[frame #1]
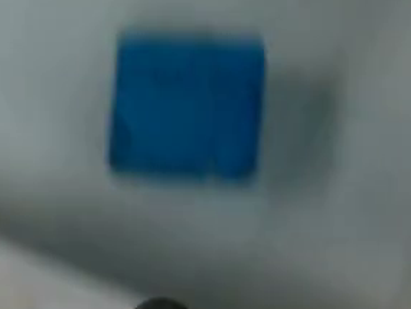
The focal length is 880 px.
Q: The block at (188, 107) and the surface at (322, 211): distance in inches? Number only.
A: 3.3
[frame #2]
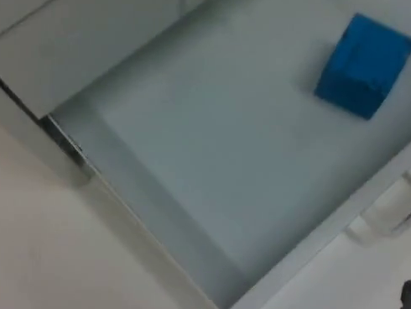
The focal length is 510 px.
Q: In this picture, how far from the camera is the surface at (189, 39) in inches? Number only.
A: 17.3
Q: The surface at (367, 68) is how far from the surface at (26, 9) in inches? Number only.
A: 8.8
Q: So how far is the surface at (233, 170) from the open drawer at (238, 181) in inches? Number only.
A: 0.4
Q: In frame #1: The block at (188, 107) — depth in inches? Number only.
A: 11.4
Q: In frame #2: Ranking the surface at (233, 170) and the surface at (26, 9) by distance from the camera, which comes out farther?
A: surface at (233, 170)
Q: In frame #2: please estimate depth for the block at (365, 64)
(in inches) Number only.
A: 14.2
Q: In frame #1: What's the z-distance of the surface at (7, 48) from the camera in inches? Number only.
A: 13.9
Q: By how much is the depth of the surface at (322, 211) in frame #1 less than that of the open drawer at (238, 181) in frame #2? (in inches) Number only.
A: 2.2
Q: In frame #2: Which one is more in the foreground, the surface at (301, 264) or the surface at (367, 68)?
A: surface at (301, 264)
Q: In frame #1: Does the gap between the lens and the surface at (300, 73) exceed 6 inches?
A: Yes
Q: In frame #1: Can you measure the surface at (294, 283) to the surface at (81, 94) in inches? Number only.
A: 4.4
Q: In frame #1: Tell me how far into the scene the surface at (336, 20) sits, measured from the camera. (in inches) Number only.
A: 14.3
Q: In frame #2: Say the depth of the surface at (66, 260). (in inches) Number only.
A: 15.7
